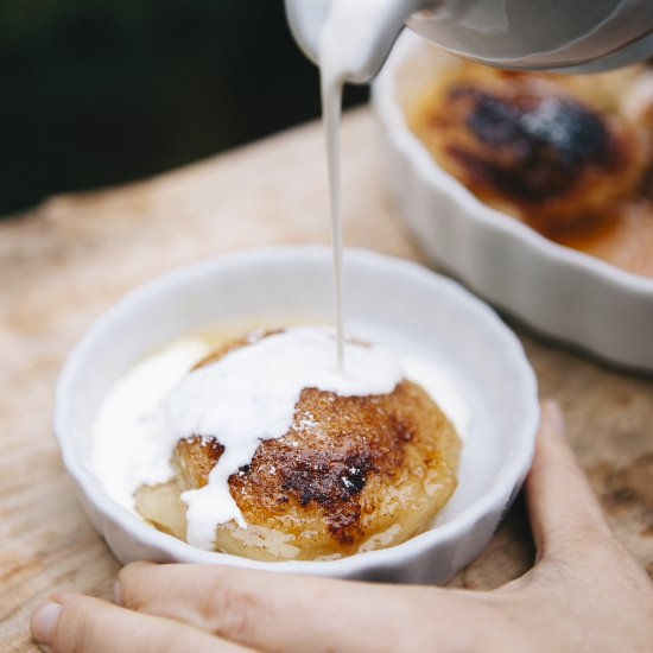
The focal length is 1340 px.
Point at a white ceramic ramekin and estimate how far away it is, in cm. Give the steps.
Position in the image: (375, 318)
Opposite edges: (65, 365), (536, 411)
Size in the image = √((536 - 65)² + (411 - 365)²) = 473 px
Real size ≈ 12.2 cm
Depth = focal length · real size / size in the image = 1340 · 12.2 / 473 = 34.6 cm
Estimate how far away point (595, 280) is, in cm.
35.8
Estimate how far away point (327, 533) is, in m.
0.287
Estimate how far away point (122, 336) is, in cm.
34.6
